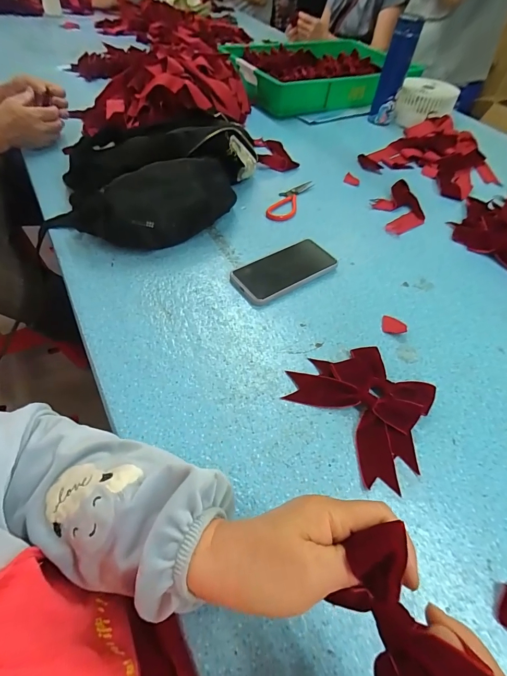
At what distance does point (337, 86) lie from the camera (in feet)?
3.017

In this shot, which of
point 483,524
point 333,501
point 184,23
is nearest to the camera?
point 333,501

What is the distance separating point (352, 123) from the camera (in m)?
0.932

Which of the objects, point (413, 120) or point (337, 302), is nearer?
point (337, 302)

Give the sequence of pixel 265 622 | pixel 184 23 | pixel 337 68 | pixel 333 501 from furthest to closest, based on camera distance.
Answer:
pixel 184 23 > pixel 337 68 > pixel 265 622 > pixel 333 501

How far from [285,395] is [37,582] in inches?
10.68

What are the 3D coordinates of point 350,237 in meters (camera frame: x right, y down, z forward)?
(0.169, -0.176, 0.599)

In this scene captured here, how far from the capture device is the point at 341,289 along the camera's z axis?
52.6 cm

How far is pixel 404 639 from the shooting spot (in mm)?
181

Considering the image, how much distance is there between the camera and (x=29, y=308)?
68.2 cm

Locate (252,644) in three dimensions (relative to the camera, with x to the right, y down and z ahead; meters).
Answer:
(-0.001, 0.239, 0.268)

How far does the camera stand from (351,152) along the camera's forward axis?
0.815 meters

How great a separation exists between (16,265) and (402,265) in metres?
0.744

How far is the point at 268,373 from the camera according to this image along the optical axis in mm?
424

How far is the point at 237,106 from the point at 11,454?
0.866 meters

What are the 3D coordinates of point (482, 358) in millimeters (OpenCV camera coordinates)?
(309, 27, 464)

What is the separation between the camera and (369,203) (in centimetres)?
67.7

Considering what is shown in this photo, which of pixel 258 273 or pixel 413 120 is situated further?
pixel 413 120

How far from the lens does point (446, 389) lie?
429 mm

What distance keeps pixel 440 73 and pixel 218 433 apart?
1269 mm

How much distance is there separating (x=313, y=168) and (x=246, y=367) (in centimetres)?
53.7

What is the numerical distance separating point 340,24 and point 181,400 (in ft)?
5.577

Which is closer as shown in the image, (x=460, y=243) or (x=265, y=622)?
(x=265, y=622)
